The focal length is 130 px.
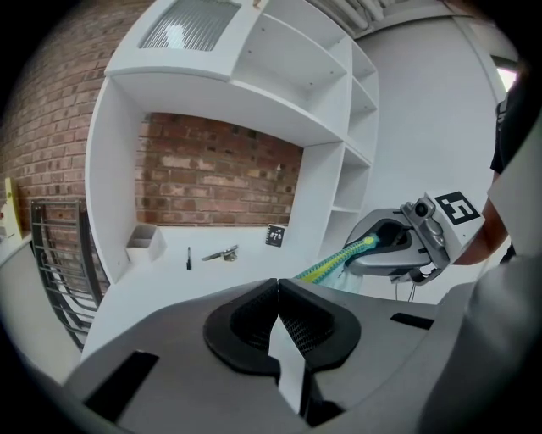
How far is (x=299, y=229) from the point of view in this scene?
23.68 inches

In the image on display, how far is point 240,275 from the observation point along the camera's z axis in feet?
1.274

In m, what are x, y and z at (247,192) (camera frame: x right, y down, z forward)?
(-0.133, -0.110, 0.612)

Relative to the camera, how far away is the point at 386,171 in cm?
61.3

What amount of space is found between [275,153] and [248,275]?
22.30 inches

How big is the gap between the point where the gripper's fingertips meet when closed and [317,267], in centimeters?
3.3

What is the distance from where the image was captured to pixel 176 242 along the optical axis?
43.5 centimetres

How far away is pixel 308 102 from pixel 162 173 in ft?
2.431

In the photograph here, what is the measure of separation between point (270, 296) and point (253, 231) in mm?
508

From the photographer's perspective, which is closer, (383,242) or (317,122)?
(383,242)

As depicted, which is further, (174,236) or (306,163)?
(306,163)

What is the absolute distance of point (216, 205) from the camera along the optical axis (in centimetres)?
55.5

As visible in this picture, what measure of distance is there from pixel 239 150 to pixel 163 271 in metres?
0.546

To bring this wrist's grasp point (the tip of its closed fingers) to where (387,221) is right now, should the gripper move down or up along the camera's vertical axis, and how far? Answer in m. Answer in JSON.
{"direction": "up", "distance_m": 0.045}

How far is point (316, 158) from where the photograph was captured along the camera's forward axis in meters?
0.513

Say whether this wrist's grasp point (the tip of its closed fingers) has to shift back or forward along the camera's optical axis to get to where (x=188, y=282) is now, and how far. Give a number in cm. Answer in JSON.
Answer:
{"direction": "forward", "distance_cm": 19.0}

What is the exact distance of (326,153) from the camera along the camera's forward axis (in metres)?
0.465

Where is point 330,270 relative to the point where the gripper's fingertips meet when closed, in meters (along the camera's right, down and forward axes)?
(0.045, 0.000, 0.002)

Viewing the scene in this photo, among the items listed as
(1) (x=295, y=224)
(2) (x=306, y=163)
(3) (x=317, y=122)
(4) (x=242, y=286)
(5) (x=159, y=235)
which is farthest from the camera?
(1) (x=295, y=224)

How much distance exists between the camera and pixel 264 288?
0.093 metres

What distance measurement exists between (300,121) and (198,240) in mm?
570

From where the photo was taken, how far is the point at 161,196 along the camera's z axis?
0.424 m

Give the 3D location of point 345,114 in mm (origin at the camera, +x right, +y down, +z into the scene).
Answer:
(258, -371, 365)

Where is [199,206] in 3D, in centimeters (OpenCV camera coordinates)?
(-33.3, -4.0, 51.8)

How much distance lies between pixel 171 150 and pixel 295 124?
0.478 meters

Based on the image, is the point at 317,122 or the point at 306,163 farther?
the point at 306,163

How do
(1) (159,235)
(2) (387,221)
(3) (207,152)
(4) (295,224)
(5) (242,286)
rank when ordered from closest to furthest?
(5) (242,286)
(2) (387,221)
(1) (159,235)
(3) (207,152)
(4) (295,224)
